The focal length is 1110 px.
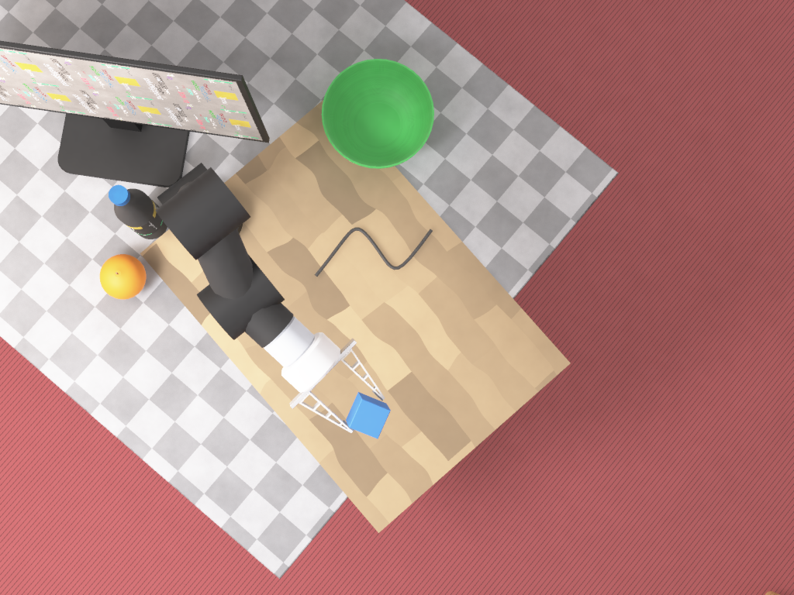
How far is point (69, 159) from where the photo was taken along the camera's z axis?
194.0 cm

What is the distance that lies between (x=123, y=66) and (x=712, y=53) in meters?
1.57

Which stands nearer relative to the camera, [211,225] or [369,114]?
[211,225]

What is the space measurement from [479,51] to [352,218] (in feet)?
2.75

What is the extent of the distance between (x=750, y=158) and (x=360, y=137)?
1.08 m

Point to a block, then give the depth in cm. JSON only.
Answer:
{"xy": [367, 415], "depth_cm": 155.3}

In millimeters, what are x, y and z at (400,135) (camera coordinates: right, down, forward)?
(6, -284, 1949)

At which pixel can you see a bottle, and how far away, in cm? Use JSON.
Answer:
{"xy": [137, 211], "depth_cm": 177.0}

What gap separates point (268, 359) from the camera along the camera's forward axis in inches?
75.06

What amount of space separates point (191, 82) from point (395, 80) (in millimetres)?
476

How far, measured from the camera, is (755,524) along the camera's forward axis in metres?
2.47

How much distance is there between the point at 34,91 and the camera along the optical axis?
5.712ft

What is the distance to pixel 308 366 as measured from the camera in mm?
1512

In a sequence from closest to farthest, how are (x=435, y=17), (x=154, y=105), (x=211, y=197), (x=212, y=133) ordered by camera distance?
(x=211, y=197), (x=154, y=105), (x=212, y=133), (x=435, y=17)

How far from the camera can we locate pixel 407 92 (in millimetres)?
1938

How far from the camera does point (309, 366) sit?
1.51 metres

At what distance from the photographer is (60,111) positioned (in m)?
1.85

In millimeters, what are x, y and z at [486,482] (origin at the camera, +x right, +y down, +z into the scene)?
(200, 414, 2478)

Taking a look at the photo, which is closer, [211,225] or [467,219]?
[211,225]
